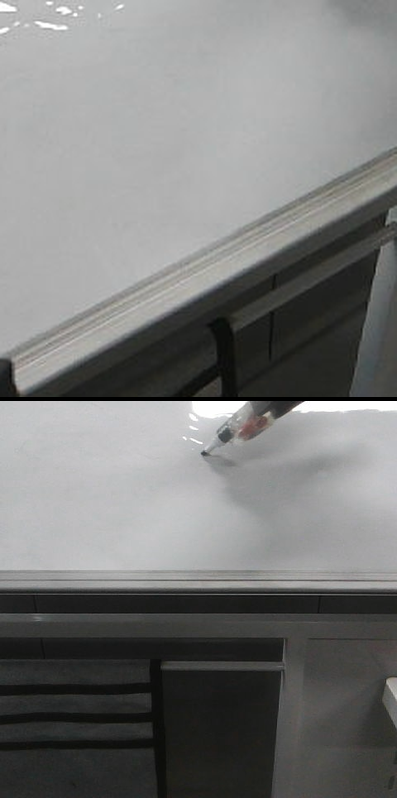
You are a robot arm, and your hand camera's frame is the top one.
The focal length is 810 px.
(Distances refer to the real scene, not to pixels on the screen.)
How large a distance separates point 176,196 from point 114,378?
0.132 m

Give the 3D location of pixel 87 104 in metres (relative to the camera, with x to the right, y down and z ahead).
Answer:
(-0.044, -0.038, 0.325)

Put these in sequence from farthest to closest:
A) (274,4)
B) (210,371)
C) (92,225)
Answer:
(210,371)
(274,4)
(92,225)

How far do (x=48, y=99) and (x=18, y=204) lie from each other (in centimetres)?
4.3

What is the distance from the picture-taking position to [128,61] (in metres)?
0.330

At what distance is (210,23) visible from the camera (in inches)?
13.55

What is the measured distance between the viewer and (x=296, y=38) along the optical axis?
14.33 inches

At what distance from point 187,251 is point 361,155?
102mm

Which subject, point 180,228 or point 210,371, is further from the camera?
point 210,371

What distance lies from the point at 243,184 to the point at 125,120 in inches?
2.53

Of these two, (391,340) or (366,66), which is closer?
(366,66)

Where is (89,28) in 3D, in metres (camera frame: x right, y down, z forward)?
(-0.043, -0.067, 0.321)

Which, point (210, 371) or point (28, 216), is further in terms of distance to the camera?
point (210, 371)

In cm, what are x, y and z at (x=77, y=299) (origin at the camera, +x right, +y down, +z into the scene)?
(-5.0, 4.1, 33.4)

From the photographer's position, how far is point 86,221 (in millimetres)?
331

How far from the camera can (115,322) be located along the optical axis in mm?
341

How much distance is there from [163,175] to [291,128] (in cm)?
6.7

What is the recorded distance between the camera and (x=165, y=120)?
0.341 metres

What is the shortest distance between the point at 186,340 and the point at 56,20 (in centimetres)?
20.7

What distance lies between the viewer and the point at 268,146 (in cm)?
36.6

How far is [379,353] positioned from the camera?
0.623 metres

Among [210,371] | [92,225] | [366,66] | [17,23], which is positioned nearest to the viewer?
[17,23]

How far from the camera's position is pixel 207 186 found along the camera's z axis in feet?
1.164
